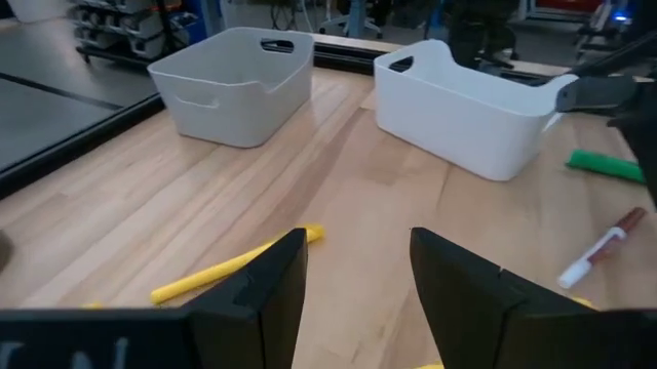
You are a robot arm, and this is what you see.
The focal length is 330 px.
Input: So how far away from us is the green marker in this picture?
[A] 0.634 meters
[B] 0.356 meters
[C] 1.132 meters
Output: B
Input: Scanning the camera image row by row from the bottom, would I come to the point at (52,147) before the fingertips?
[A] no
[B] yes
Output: A
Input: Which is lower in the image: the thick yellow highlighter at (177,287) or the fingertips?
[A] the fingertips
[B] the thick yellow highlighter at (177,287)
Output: B
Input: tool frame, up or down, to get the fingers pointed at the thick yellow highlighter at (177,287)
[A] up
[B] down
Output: B
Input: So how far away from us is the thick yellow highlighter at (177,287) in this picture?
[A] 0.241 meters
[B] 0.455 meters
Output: A
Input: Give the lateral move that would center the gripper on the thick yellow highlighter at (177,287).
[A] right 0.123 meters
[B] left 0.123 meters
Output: B
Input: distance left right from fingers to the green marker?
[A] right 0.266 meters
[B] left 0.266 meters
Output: A
